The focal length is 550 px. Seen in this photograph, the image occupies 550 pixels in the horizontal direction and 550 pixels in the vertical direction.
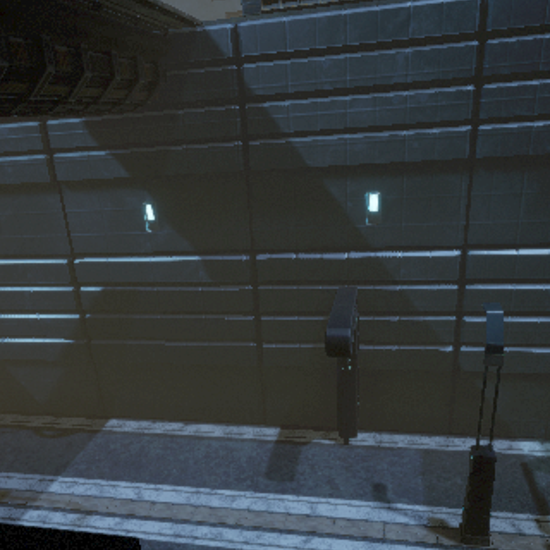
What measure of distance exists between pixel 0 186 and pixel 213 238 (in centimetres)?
702

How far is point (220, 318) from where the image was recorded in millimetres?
17334

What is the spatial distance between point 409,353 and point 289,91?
317 inches

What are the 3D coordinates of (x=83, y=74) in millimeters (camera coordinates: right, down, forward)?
(-3735, -3776, 11236)

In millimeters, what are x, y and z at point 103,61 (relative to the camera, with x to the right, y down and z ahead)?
(-3619, -4378, 12248)

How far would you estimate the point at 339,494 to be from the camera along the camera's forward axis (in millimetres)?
14522

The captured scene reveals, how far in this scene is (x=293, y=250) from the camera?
661 inches

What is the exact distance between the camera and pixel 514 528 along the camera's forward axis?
42.5ft

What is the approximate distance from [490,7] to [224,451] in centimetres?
1372

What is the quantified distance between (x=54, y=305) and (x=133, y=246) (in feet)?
11.9

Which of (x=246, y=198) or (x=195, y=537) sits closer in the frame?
(x=195, y=537)

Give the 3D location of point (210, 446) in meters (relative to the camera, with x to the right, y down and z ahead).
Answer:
(-2.11, 5.61, 17.21)

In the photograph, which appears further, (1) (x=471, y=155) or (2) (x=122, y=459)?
(2) (x=122, y=459)

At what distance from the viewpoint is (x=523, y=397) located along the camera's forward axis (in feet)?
54.0

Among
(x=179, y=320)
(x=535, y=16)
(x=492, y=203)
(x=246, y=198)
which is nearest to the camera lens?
(x=535, y=16)

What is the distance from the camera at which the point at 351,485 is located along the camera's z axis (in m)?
14.9

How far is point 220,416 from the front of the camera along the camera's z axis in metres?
18.5

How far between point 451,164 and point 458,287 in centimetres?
333

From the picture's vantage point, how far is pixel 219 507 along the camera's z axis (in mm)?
14192

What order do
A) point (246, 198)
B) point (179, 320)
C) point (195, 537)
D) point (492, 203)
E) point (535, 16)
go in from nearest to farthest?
point (195, 537), point (535, 16), point (492, 203), point (246, 198), point (179, 320)

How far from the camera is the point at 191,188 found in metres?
16.7

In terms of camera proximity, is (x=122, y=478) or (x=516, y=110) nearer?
(x=516, y=110)

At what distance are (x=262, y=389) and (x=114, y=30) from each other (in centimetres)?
1104
